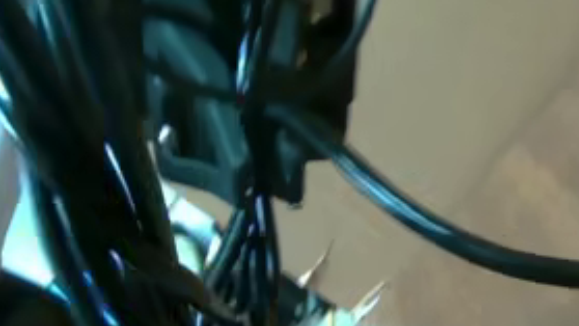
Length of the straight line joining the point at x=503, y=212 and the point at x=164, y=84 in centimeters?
70.6 centimetres
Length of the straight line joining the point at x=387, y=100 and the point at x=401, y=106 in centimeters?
2.3 centimetres
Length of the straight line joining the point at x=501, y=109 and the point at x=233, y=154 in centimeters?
83.2 centimetres
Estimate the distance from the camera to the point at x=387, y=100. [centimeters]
95.8 centimetres
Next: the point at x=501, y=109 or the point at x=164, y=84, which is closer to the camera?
the point at x=164, y=84
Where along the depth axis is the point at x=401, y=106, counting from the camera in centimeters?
96.0 centimetres
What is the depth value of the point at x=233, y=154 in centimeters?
18.6 centimetres
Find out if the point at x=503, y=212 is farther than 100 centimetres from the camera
nope
